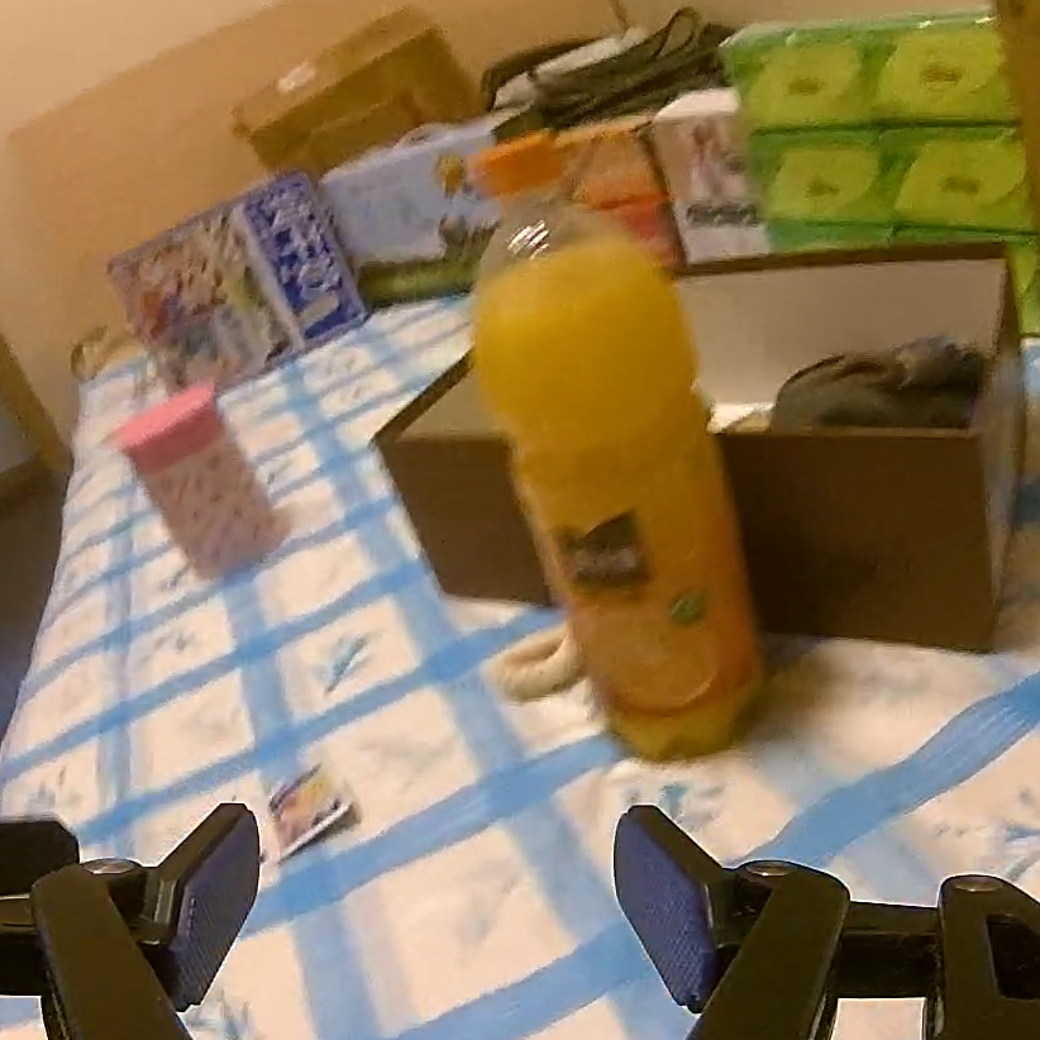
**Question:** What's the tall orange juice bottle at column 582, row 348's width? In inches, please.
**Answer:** 3.3

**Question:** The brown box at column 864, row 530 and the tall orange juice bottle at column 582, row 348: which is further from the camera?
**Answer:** brown box

